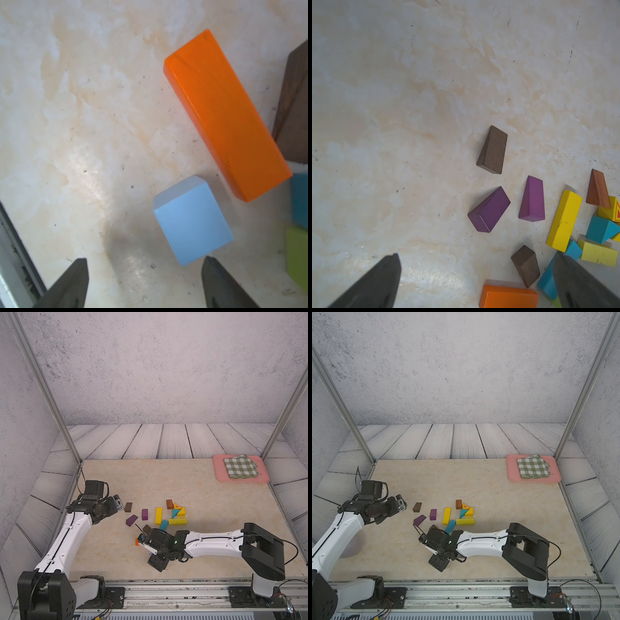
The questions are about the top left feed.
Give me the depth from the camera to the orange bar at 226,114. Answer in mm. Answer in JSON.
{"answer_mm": 95}

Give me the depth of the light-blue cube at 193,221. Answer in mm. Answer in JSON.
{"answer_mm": 87}

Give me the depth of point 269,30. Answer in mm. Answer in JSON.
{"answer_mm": 110}

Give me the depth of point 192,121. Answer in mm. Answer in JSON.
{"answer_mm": 109}

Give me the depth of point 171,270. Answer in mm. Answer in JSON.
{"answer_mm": 110}

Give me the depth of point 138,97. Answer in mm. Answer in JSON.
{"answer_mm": 111}

